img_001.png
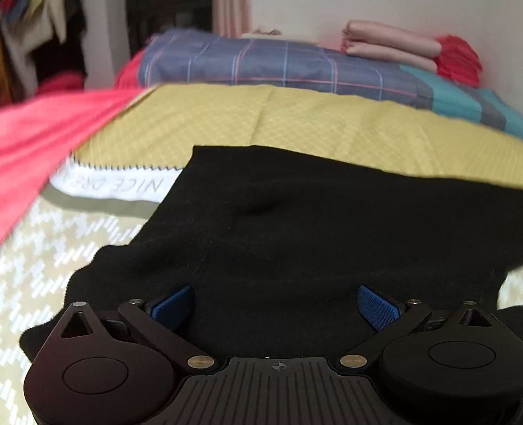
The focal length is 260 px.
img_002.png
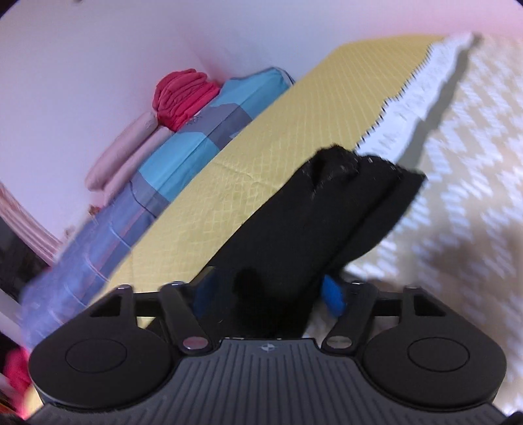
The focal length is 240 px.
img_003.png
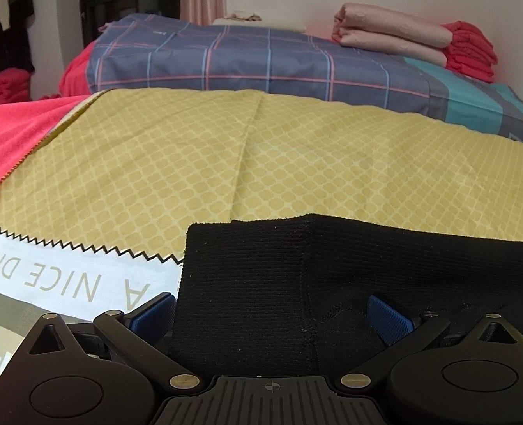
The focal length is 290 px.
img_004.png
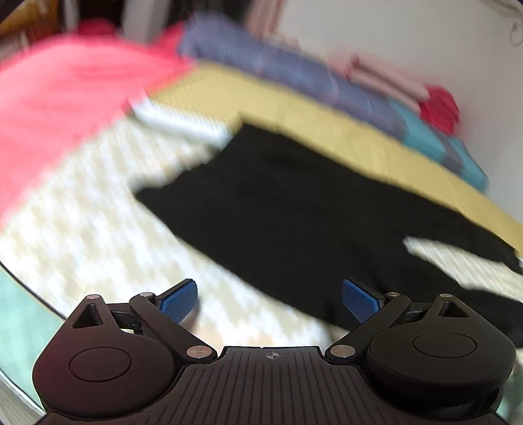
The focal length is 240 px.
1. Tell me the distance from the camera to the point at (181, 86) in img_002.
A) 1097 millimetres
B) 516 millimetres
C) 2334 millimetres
A)
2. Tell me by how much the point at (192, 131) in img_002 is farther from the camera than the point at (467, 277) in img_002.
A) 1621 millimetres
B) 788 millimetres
B)
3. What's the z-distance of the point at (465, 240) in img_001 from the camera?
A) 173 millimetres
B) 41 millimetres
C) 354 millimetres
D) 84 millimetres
A)
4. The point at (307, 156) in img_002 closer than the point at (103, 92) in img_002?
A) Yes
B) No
A)
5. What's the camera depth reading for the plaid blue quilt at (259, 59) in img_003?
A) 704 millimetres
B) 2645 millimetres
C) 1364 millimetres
A)
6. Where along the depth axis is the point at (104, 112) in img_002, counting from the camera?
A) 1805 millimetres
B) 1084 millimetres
B)
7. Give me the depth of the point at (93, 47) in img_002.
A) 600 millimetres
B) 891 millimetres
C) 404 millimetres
B)
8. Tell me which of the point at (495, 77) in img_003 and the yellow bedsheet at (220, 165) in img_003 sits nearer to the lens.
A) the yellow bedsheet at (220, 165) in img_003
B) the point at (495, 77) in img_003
A)
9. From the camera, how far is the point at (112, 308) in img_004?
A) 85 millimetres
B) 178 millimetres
A)
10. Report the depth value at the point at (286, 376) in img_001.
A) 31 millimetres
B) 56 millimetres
B)
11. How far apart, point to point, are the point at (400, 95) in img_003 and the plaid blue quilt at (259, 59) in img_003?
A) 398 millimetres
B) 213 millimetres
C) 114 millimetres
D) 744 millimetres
A)
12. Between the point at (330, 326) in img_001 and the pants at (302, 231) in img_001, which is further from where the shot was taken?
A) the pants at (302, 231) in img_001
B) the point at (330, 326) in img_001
A)
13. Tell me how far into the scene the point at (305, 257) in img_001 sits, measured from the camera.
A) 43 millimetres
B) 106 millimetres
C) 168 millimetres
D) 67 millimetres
C)
